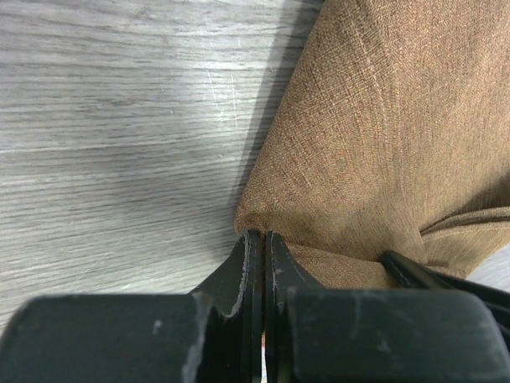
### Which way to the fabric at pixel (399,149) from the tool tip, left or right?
right

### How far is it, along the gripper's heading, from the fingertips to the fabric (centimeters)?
5.1 cm

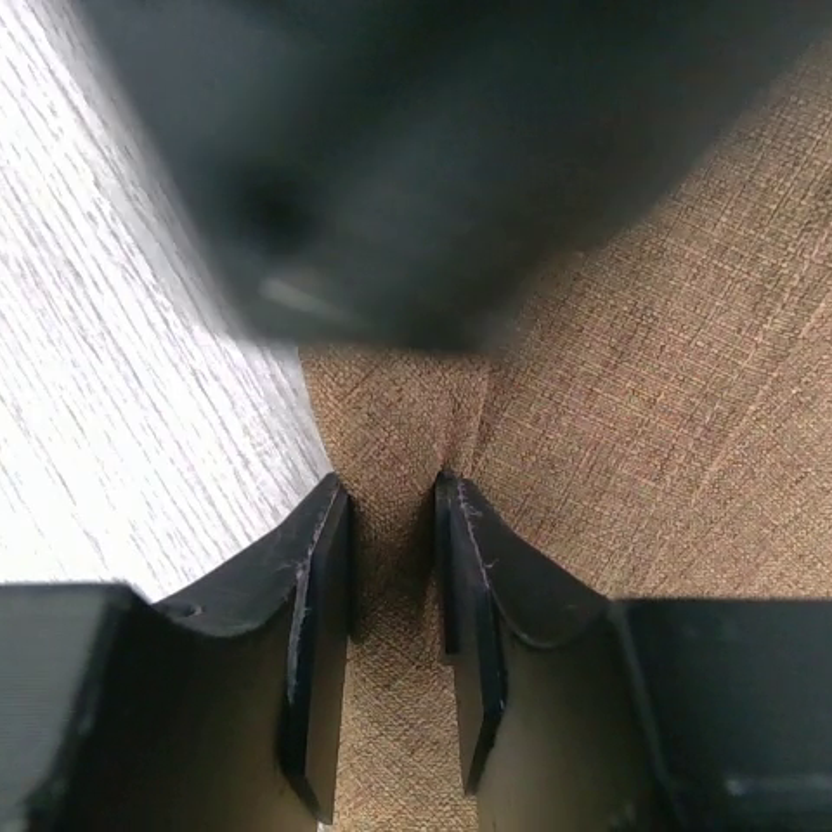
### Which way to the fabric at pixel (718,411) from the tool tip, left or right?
right

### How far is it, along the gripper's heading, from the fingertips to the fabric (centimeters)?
1.7 cm

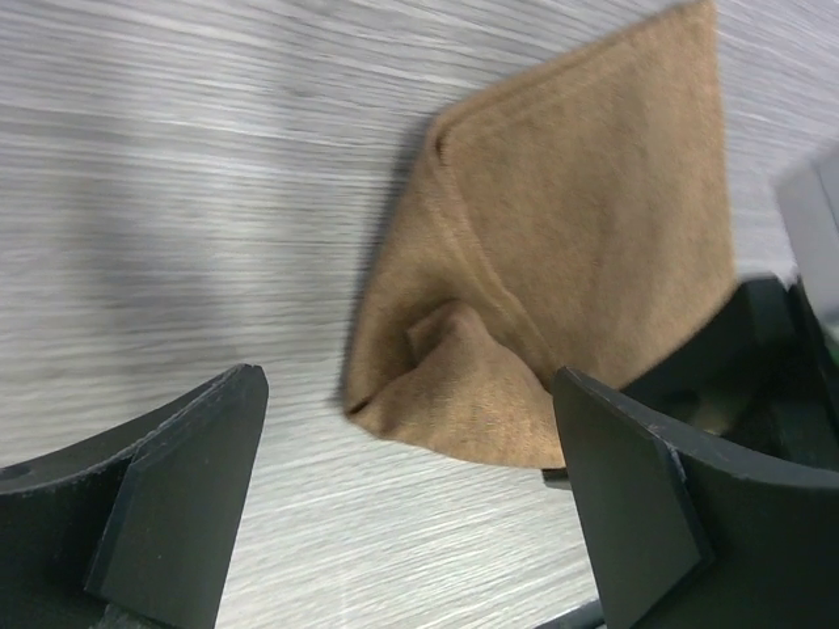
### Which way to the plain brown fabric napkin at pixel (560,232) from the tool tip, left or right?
right

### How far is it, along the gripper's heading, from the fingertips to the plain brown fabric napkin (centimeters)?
9.3 cm

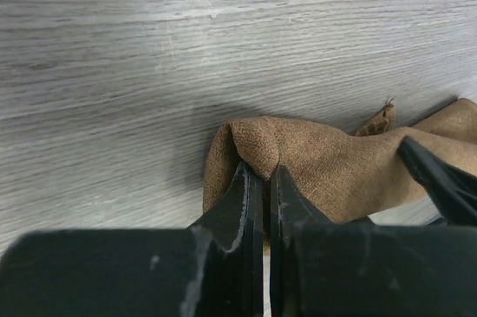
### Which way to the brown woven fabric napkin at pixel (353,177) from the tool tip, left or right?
right

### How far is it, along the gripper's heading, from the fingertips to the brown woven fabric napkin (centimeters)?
1.5 cm

